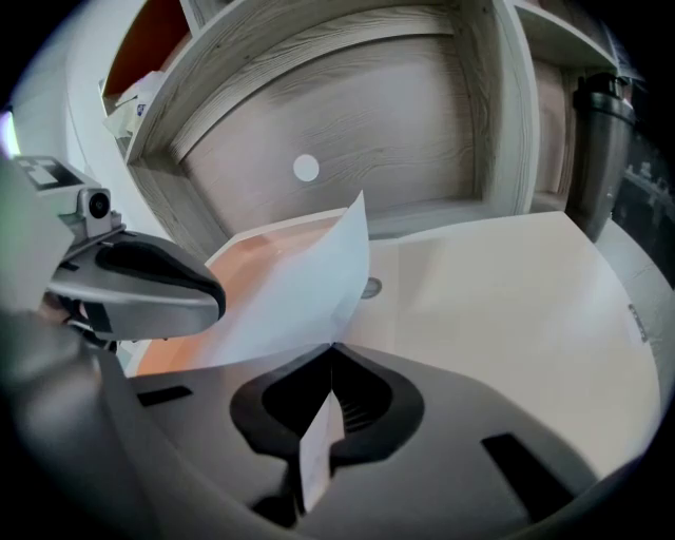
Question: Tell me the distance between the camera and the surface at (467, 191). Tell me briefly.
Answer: The depth is 9 inches.

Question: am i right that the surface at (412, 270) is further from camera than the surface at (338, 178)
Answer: No

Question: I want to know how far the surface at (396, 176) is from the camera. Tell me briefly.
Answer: Estimated at 10 inches.

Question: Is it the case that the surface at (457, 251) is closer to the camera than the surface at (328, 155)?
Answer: Yes

